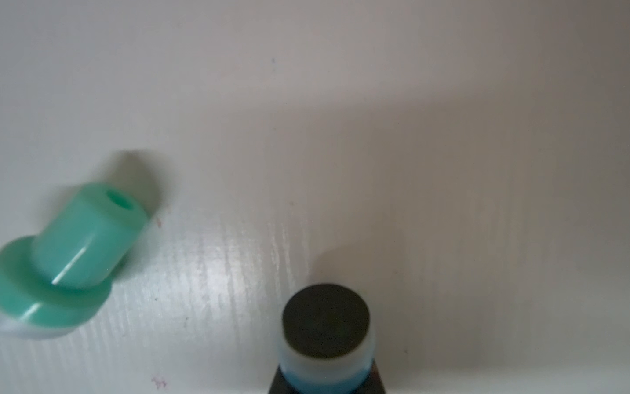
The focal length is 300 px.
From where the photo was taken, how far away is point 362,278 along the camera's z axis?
0.094m

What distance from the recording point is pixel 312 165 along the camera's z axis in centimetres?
8.5

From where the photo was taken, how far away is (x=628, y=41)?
7.7 centimetres

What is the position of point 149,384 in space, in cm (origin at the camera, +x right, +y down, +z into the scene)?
(-5.6, 6.0, 10.2)

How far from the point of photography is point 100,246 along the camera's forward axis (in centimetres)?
7.6

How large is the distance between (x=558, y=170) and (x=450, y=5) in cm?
5.4

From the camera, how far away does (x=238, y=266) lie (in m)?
0.093

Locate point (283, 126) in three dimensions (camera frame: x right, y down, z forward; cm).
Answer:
(-0.8, -1.8, 8.3)

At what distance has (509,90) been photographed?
0.080 metres

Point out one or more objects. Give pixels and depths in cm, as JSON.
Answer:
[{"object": "blue stamp", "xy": [326, 355], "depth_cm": 7.3}, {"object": "tipped green stamp", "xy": [66, 255], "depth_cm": 7.5}]

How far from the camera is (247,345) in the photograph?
0.326 feet

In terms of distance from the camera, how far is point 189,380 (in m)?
0.102

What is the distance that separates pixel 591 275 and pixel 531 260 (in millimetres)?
21
